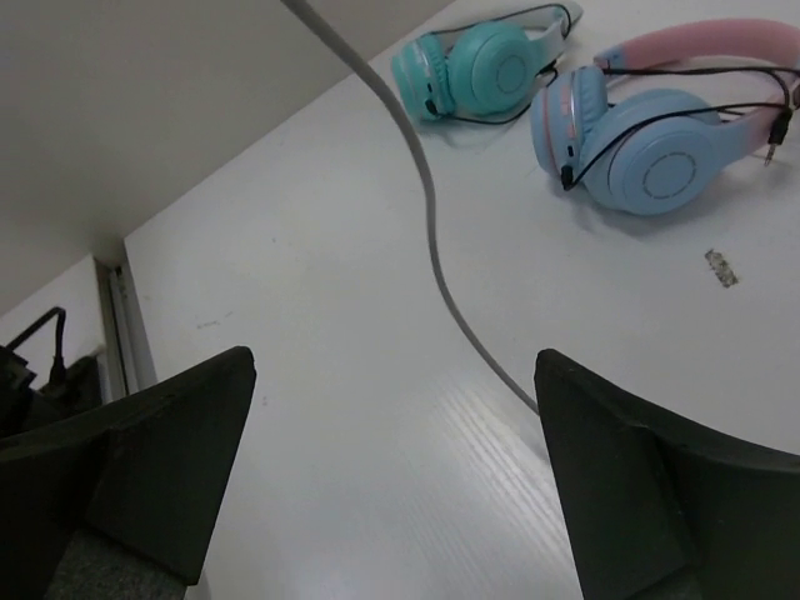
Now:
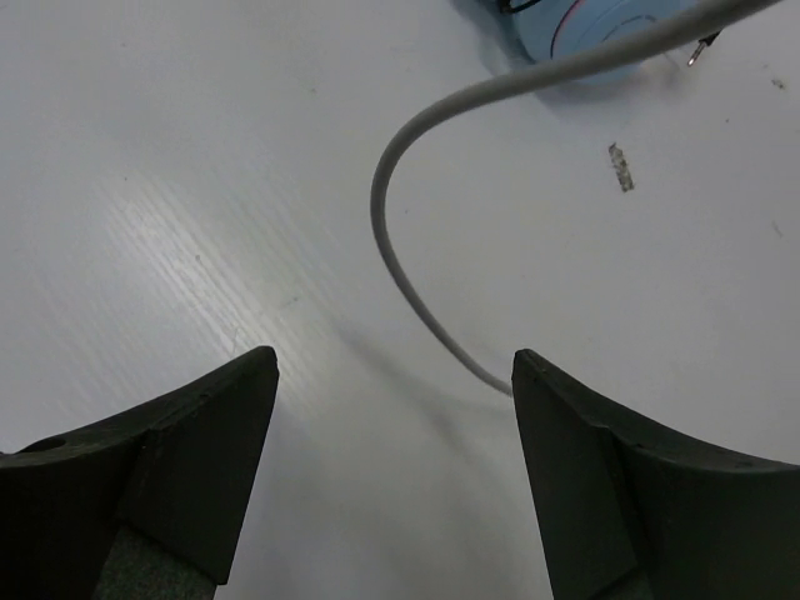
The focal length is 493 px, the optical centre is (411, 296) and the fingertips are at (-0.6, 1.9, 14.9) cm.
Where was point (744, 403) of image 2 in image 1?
out of view
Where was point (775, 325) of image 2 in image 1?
out of view
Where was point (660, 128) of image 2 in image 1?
[770, 223]
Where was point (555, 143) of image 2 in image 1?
[646, 263]
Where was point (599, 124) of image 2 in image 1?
[695, 238]
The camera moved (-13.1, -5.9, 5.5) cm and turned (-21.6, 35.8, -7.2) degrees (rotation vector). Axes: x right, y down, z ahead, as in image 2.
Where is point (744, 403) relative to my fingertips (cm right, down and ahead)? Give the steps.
Same point in image 1: out of view, so can't triangulate
Depth by eye ≈ 26.9 cm
Right of the camera ≈ 18.5 cm
Down from the camera ≈ 5.9 cm
Offset = (right, down, depth) − fingertips = (18.5, 5.9, 26.9) − (-0.6, 1.9, 14.9) = (19.1, 4.0, 12.0) cm
Between the fingers? no
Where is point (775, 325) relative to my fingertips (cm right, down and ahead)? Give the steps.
Same point in image 1: out of view, so can't triangulate
Depth by eye ≈ 28.9 cm
Right of the camera ≈ 21.7 cm
Down from the camera ≈ 1.7 cm
Offset = (right, down, depth) − fingertips = (21.7, 1.7, 28.9) − (-0.6, 1.9, 14.9) = (22.3, -0.2, 14.0) cm
Between the fingers? no
